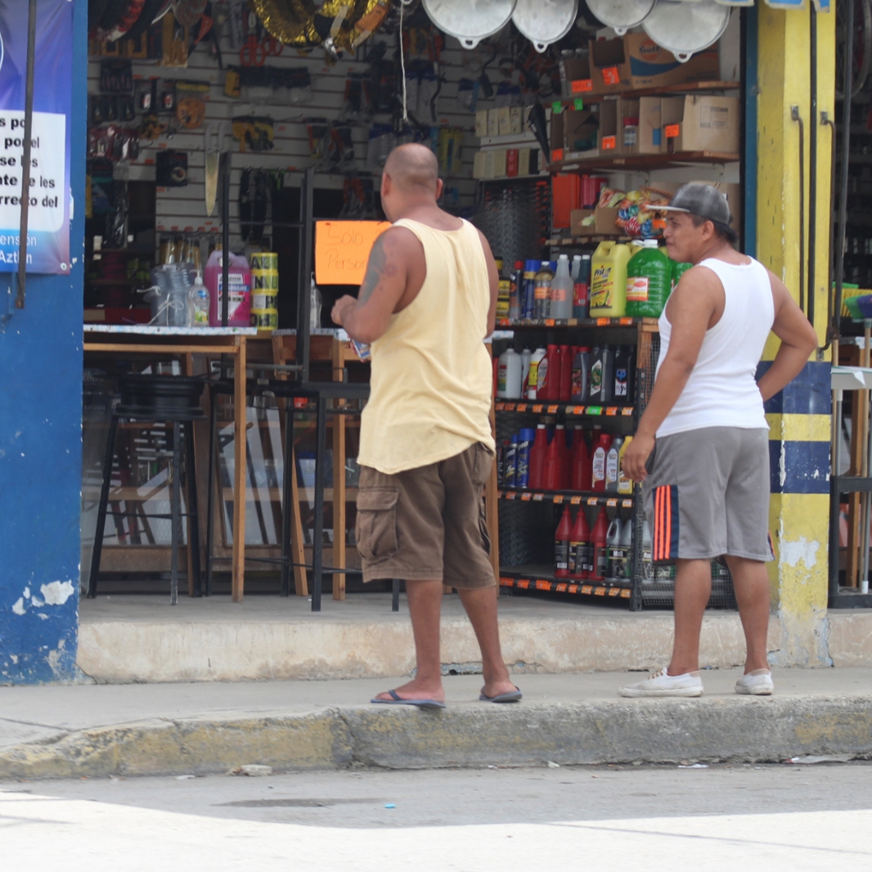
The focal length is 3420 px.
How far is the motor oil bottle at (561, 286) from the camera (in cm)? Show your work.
Endpoints: (564, 254), (560, 319)
Physical size ≈ 36.5 cm
Apparent size = √((564 − 560)² + (319 − 254)²) = 65 px
Depth = focal length × physical size ÷ apparent size = 3420 × 36.5 ÷ 65 = 1920.5 cm
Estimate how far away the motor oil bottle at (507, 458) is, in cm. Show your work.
Endpoints: (515, 430), (512, 487)
Physical size ≈ 33.0 cm
Apparent size = √((515 − 512)² + (487 − 430)²) = 57 px
Depth = focal length × physical size ÷ apparent size = 3420 × 33.0 ÷ 57 = 1980.0 cm
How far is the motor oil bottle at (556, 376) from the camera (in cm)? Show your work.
Endpoints: (558, 345), (554, 401)
Physical size ≈ 31.9 cm
Apparent size = √((558 − 554)² + (401 − 345)²) = 56 px
Depth = focal length × physical size ÷ apparent size = 3420 × 31.9 ÷ 56 = 1948.2 cm
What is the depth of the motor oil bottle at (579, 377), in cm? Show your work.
Endpoints: (581, 346), (578, 402)
Physical size ≈ 31.0 cm
Apparent size = √((581 − 578)² + (402 − 346)²) = 56 px
Depth = focal length × physical size ÷ apparent size = 3420 × 31.0 ÷ 56 = 1893.2 cm
